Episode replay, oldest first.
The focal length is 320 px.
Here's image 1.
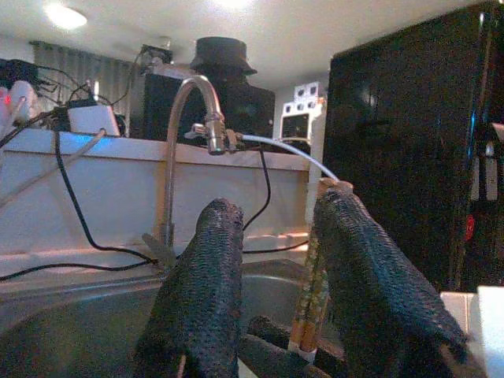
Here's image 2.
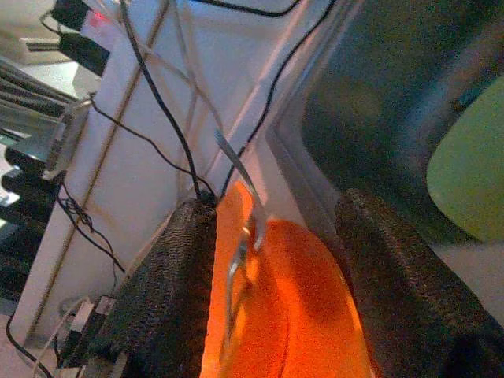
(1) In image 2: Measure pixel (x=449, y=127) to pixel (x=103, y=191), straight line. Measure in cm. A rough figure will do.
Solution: approximately 50 cm
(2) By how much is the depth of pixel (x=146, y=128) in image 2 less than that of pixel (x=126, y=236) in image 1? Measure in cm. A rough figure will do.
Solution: 9 cm
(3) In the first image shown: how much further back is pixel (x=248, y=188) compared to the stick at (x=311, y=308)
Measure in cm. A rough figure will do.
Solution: approximately 59 cm
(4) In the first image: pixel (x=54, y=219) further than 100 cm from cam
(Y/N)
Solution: N
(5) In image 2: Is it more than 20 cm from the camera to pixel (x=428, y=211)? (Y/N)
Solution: Y
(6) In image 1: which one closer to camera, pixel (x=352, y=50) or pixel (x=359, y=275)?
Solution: pixel (x=359, y=275)
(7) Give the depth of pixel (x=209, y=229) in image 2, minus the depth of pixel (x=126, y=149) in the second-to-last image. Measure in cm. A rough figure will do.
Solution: -45 cm
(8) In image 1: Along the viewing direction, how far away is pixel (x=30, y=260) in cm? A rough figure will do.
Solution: approximately 50 cm
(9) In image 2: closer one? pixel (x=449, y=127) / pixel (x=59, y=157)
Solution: pixel (x=449, y=127)
